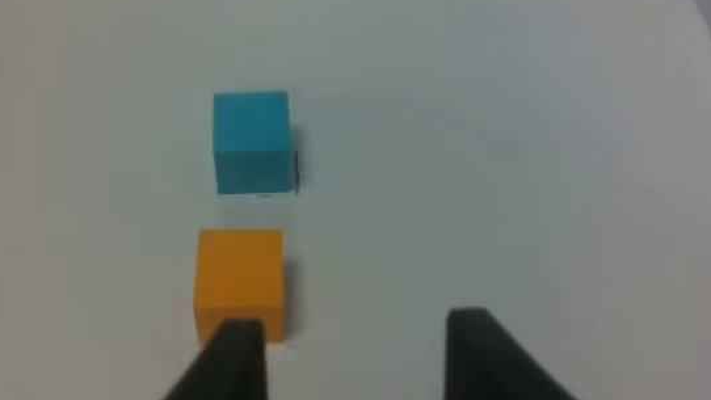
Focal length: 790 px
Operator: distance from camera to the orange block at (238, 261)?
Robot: About 361 millimeters
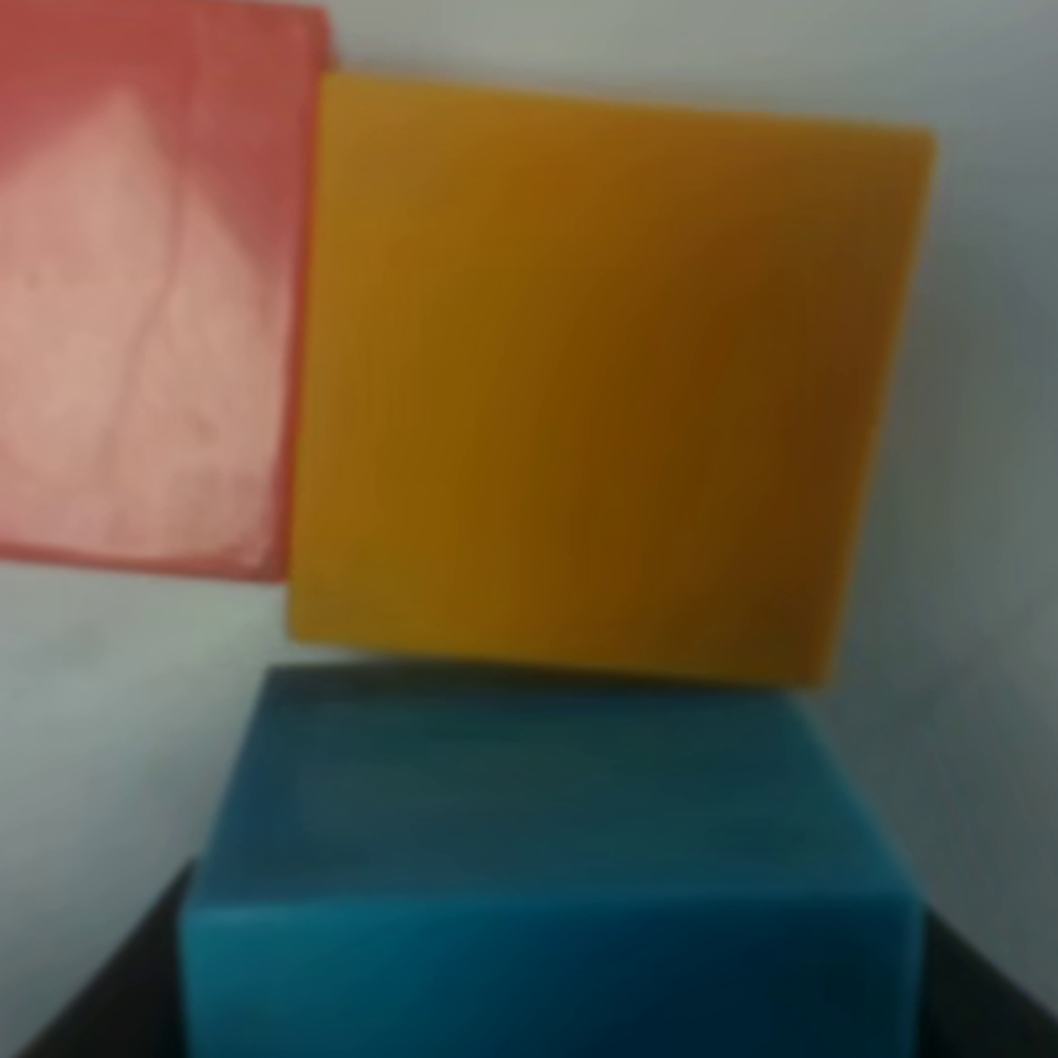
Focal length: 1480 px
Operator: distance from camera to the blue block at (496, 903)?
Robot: About 91 millimeters
